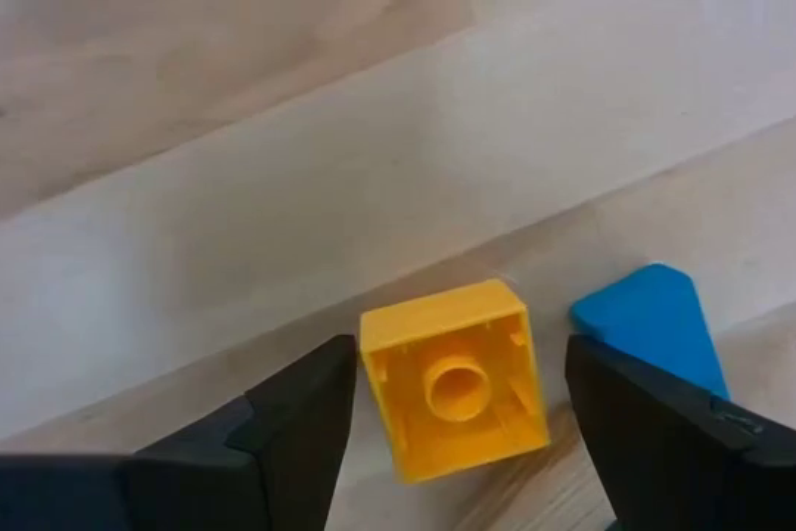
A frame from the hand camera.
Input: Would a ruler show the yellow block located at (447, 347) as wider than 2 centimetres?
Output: yep
